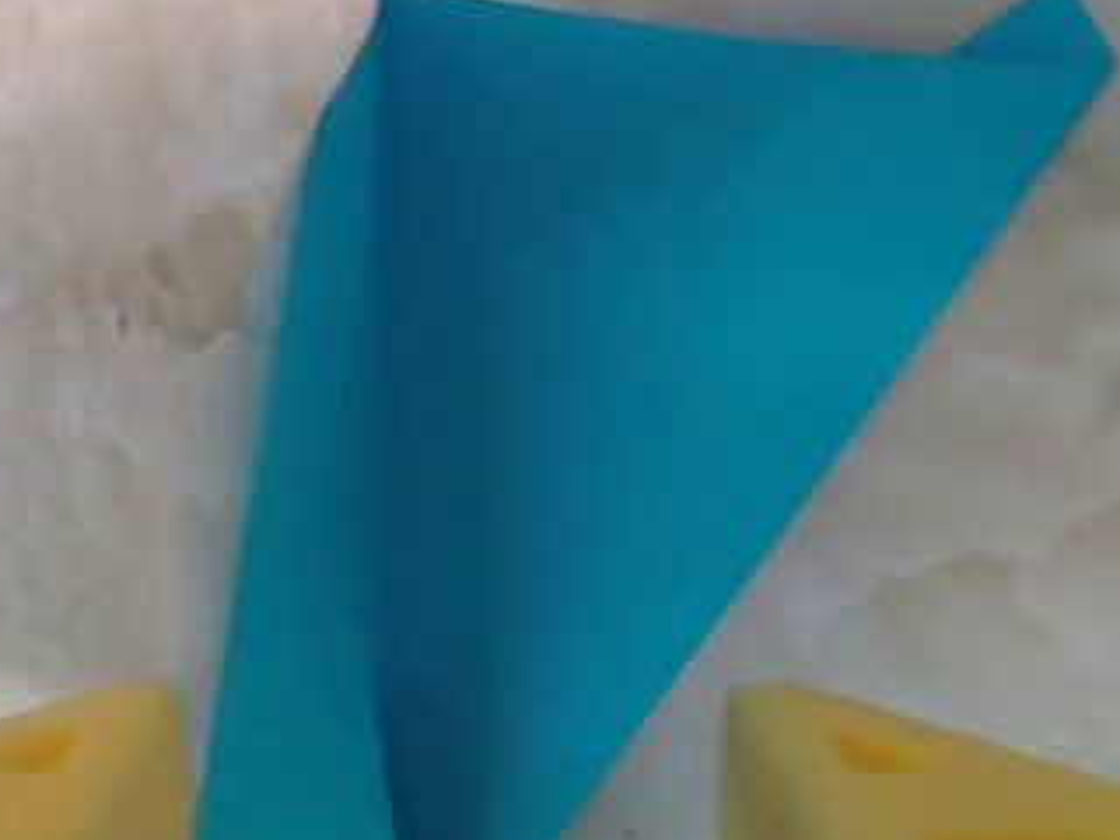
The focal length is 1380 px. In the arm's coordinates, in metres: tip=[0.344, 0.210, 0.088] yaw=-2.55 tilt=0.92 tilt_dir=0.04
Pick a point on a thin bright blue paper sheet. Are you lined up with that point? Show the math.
Thin bright blue paper sheet: pixel (614, 267)
Going straight down, the gripper lands at: (1007, 545)
Error right in the image ≈ -0.053 m
Error up in the image ≈ 0.028 m
Image right, in the arm's axes = (cos(yaw), sin(yaw)) = (cos(-2.55), sin(-2.55)) = (-0.830, -0.558)
Image up, in the arm's axes = (-sin(yaw), cos(yaw)) = (0.558, -0.830)
Move = error right × image right + error up × image up = -0.053 × (-0.830, -0.558) + 0.028 × (0.558, -0.830) = (0.060, 0.006) m
Target = tip + move = (0.344, 0.210) + (0.060, 0.006) = (0.404, 0.216) m
Length of the move = √(0.060² + 0.006²) = 0.060 m
Lined up (within 0.02 m)? 0.060 ≥ 0.02, so no
